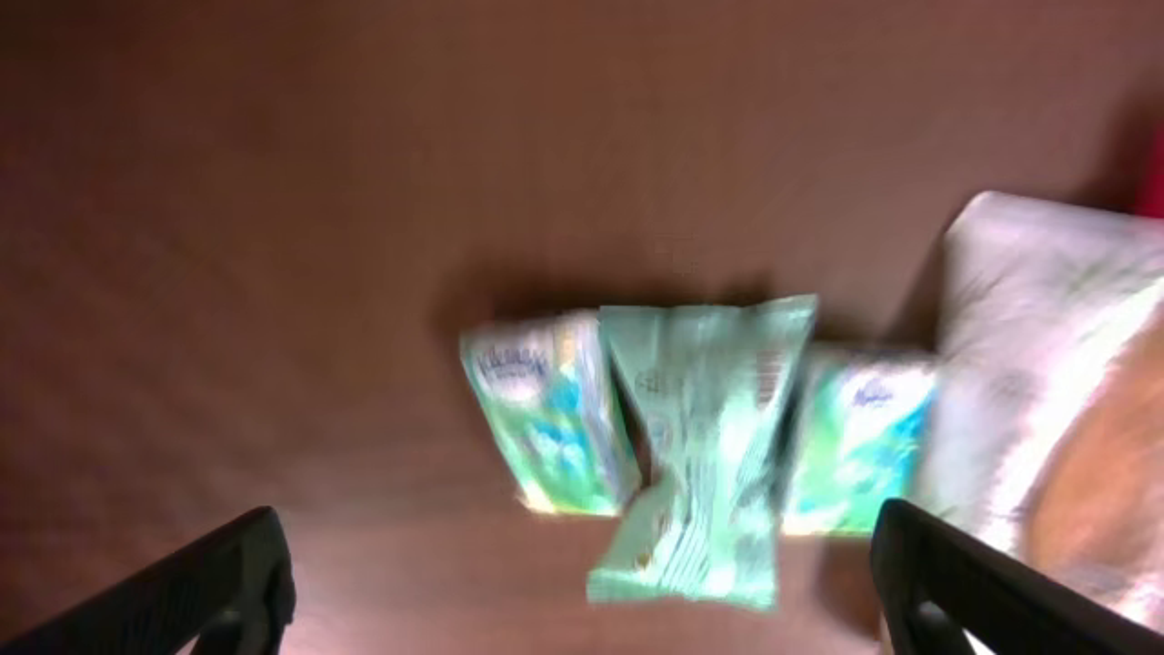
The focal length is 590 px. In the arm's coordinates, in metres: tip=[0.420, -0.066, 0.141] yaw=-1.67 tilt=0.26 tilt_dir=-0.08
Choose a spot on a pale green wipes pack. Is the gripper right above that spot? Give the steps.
Pale green wipes pack: at (704, 357)
Where the gripper would land: (584, 360)
Offset right in the image ≈ 0.045 m
Offset up in the image ≈ -0.002 m
Image right, in the arm's axes = (cos(yaw), sin(yaw)) = (cos(-1.67), sin(-1.67)) = (-0.099, -0.995)
Image up, in the arm's axes = (-sin(yaw), cos(yaw)) = (0.995, -0.099)
Move = offset right × image right + offset up × image up = 0.045 × (-0.099, -0.995) + (-0.002) × (0.995, -0.099) = (-0.006, -0.045) m
Goal = tip + move = (0.420, -0.066) + (-0.006, -0.045) = (0.414, -0.111) m
Distance to move = √((-0.006)² + (-0.045)²) = 0.045 m
Lined up (within 0.02 m)? 0.045 ≥ 0.02, so no
